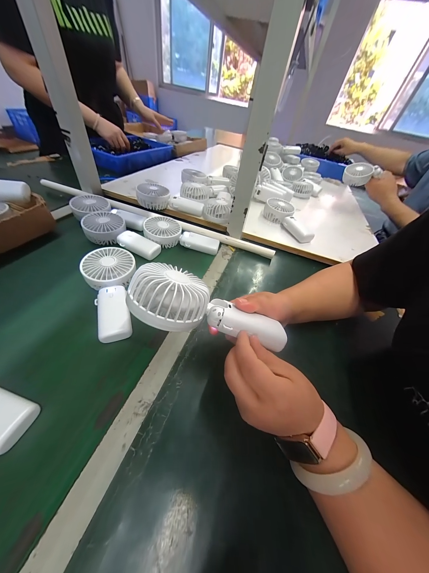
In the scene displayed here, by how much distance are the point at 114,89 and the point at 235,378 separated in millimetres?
1191

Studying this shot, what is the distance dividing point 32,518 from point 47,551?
0.096 ft

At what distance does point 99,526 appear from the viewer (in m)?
0.16

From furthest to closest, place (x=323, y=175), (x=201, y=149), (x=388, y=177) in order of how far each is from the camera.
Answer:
(x=201, y=149) > (x=323, y=175) > (x=388, y=177)

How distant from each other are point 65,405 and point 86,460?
6.3cm

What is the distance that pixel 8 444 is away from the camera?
0.614 ft

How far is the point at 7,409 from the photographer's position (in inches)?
7.66

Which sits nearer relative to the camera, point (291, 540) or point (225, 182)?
point (291, 540)

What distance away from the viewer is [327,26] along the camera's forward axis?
1232 mm

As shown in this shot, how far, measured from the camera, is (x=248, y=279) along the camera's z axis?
1.360 ft

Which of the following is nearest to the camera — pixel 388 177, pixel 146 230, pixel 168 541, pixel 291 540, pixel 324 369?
pixel 168 541

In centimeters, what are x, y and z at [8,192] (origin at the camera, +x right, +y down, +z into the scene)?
(-43.9, -20.0, 40.5)

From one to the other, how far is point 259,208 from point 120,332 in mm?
558

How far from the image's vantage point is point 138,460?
7.59 inches

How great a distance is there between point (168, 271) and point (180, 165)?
0.83 meters

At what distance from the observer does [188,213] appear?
1.708ft

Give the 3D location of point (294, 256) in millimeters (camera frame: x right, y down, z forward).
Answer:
(207, -79, 494)

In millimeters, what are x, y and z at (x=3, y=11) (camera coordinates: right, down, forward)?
(-540, -704, 486)

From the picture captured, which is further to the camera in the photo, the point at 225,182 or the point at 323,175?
the point at 323,175

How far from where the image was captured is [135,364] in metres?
0.27

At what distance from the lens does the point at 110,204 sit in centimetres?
51.0

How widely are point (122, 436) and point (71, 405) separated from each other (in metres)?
0.07

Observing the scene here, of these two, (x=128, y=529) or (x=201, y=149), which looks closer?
(x=128, y=529)
